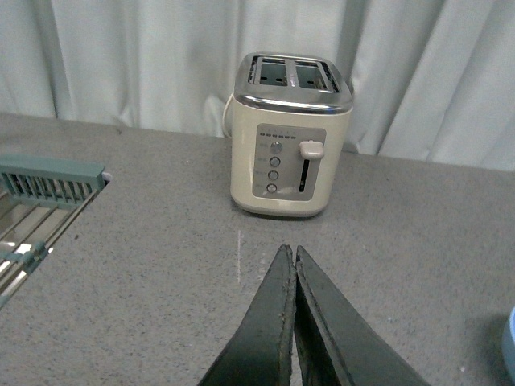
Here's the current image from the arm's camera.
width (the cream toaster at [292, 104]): 5.6 in
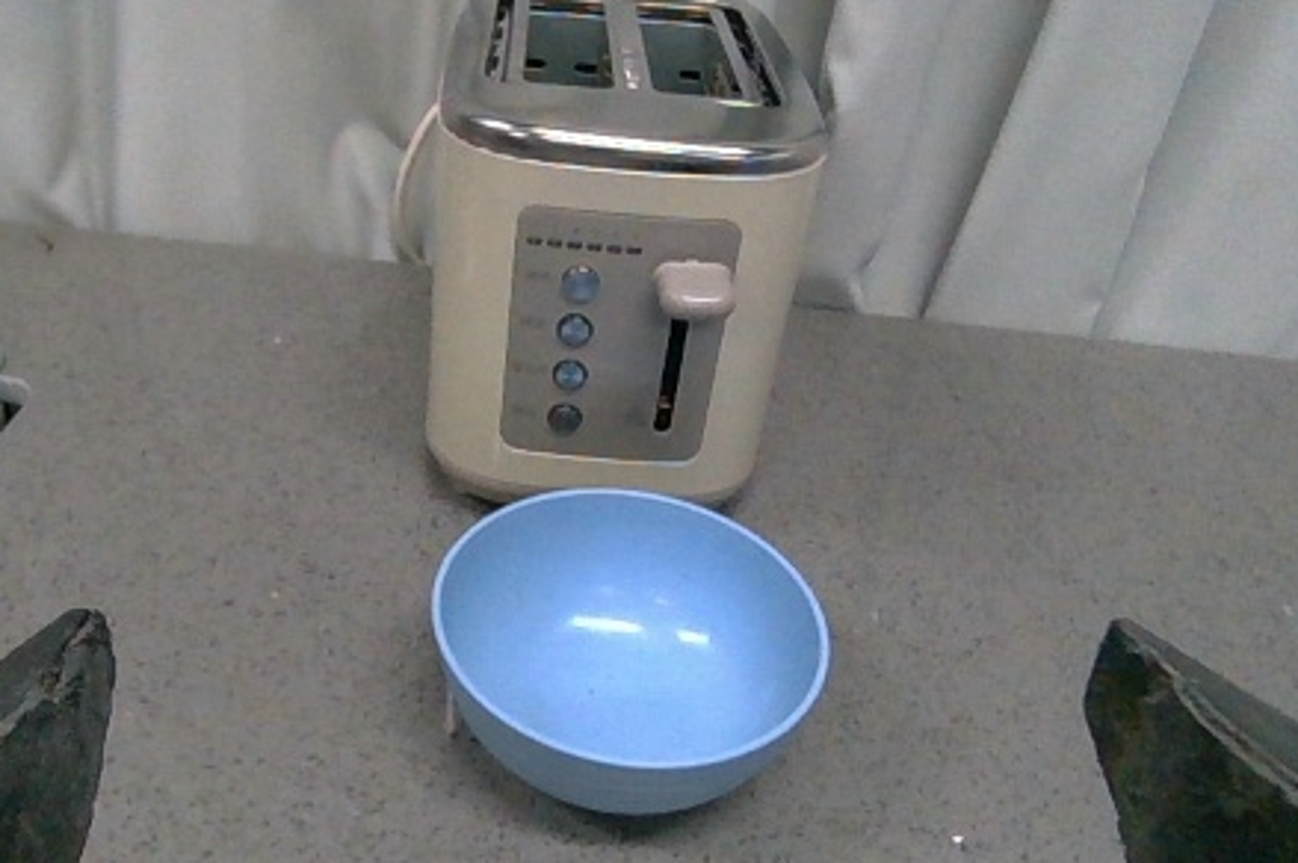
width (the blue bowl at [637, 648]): 5.1 in
